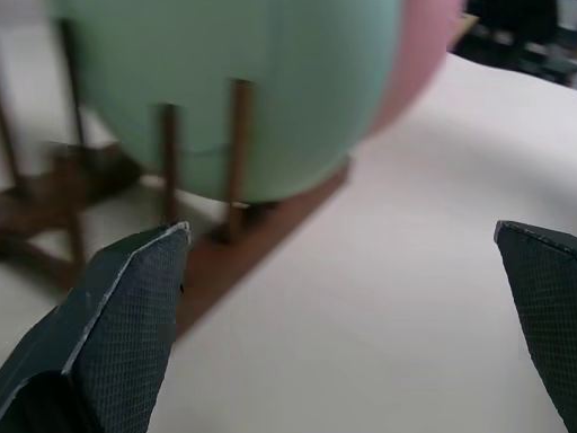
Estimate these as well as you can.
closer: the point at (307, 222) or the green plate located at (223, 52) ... The green plate located at (223, 52).
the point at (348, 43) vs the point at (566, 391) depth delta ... 8 cm.
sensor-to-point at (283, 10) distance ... 16 cm.
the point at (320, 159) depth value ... 20 cm.
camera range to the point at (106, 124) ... 24 cm.
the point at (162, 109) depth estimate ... 19 cm.
